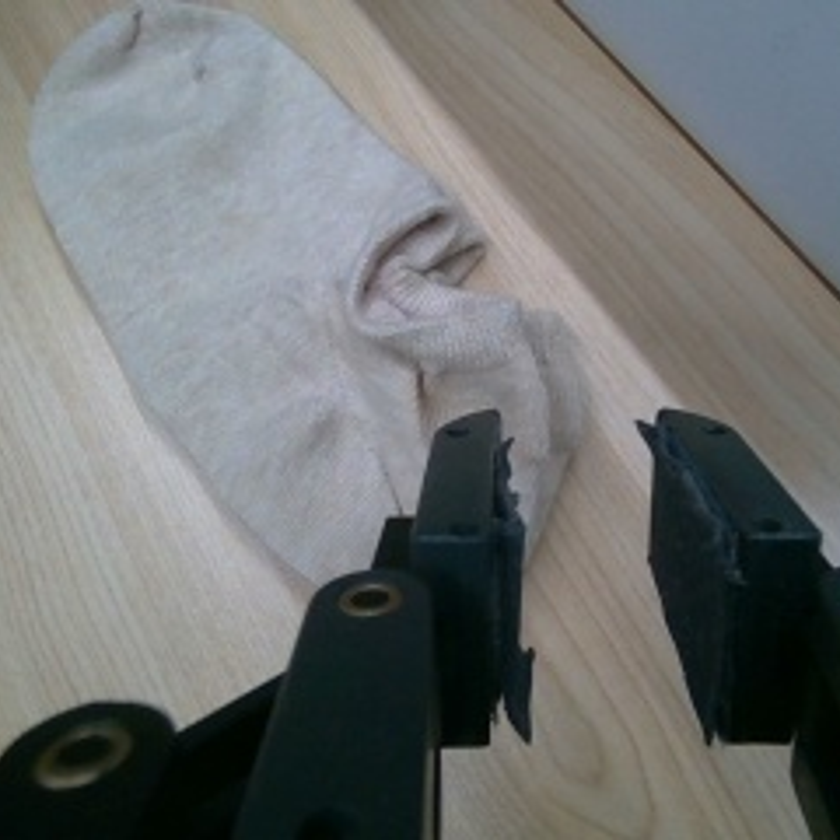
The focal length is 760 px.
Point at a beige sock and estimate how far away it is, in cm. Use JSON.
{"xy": [271, 246], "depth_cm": 19.2}
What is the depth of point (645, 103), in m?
0.198
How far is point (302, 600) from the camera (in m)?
0.164
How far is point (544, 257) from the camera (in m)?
0.186
